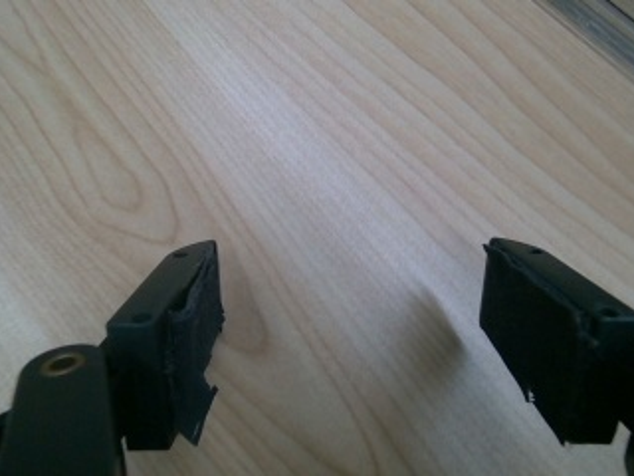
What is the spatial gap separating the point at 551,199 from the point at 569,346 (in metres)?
0.077

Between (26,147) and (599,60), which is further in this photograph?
(599,60)

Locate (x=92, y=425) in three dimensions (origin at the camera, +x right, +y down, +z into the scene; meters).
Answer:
(-0.027, 0.022, 0.050)

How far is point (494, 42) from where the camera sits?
153mm

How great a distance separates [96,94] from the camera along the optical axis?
124 millimetres

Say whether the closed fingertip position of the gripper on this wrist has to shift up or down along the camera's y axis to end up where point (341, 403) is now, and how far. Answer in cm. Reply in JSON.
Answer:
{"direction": "down", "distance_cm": 3.1}

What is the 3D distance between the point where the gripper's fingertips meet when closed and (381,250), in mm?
12

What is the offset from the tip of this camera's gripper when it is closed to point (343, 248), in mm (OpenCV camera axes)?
(-1, -6, 5)

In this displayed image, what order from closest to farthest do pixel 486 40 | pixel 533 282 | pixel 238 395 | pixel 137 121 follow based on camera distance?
pixel 533 282 → pixel 238 395 → pixel 137 121 → pixel 486 40

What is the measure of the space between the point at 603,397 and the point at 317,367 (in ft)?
0.194

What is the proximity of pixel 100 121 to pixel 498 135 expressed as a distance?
0.397 ft

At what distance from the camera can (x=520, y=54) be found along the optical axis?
0.152 metres

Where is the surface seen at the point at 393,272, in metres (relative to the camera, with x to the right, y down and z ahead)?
(0.021, 0.009, 0.117)

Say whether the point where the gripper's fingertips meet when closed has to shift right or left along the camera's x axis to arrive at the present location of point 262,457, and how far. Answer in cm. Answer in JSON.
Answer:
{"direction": "left", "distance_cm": 2.1}

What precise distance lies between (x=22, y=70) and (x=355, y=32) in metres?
0.103

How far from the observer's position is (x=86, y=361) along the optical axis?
0.061 meters

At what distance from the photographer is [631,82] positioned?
0.155 m

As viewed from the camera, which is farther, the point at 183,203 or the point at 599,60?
the point at 599,60

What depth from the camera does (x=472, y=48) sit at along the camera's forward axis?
0.493ft

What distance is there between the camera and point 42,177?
113 millimetres

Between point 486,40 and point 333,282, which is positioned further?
point 486,40

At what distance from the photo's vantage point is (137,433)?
0.066 meters

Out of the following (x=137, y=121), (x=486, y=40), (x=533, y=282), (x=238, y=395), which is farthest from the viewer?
(x=486, y=40)

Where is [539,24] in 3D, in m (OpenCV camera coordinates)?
(0.083, -0.079, 0.159)

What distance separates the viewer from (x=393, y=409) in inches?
4.10

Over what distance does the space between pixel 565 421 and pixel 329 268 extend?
0.062m
